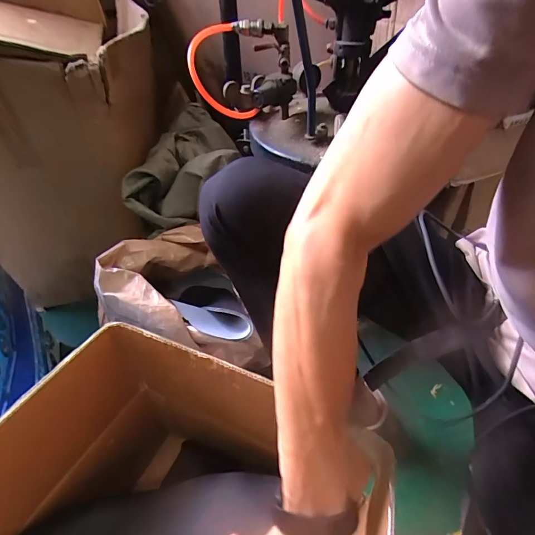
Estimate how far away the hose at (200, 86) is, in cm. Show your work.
Edges: (211, 25), (242, 120)
Real size ≈ 15.8 cm
Size in the image = sqrt((242 - 211)^2 + (120 - 25)^2) = 100 px
Focal length ≈ 360 px
Depth = focal length * real size / size in the image = 360 * 15.8 / 100 = 56.9 cm
